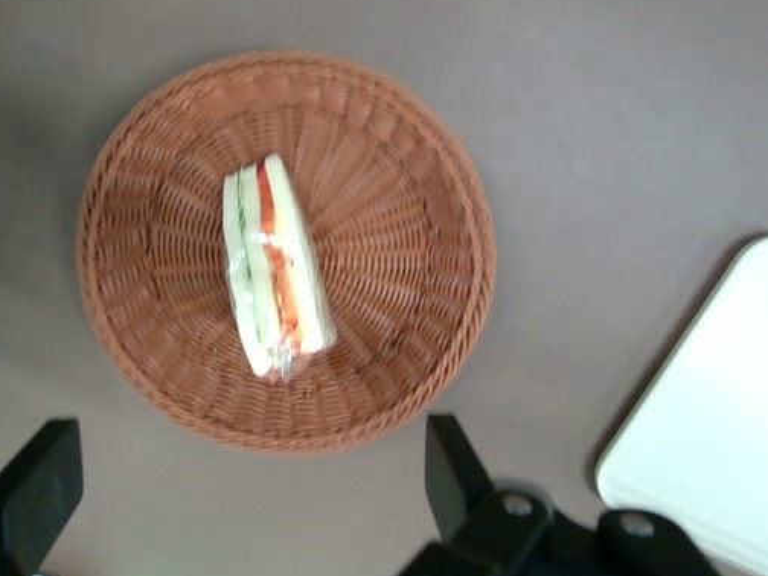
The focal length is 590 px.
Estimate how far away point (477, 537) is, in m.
0.095
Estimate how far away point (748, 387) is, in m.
0.486
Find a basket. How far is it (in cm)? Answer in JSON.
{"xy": [144, 313], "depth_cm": 46.8}
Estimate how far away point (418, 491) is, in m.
0.513
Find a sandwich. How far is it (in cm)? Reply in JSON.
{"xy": [276, 264], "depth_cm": 38.0}
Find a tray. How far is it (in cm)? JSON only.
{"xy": [738, 435], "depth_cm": 49.5}
